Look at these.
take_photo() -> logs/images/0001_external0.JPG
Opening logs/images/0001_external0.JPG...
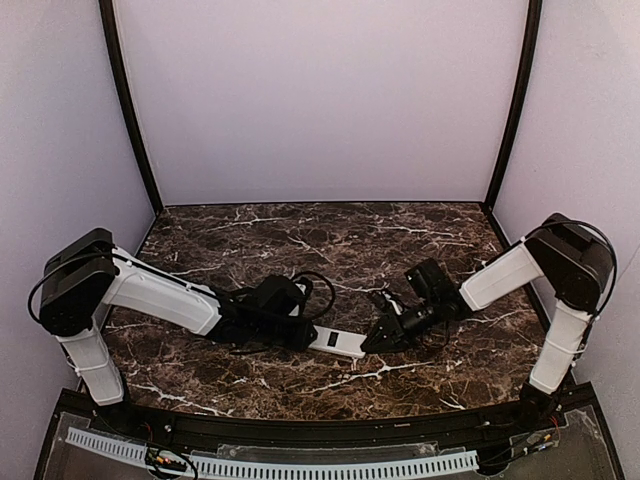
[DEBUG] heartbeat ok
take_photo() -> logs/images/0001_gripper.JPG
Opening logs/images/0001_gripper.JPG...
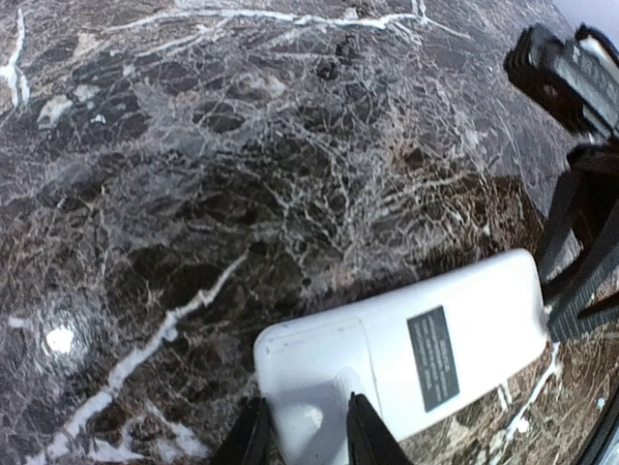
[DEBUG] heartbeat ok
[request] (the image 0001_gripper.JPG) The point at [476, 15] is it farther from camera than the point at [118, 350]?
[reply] Yes
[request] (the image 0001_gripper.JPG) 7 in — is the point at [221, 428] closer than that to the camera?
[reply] Yes
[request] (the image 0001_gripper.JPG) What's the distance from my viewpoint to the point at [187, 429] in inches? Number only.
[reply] 3.7
